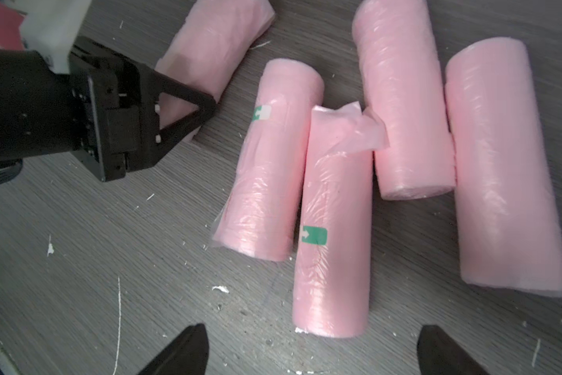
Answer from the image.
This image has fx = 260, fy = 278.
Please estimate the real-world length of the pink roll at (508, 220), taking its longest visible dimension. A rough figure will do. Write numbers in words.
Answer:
one hundred thirty-five millimetres
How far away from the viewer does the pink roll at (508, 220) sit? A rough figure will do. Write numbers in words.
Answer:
one hundred forty-four millimetres
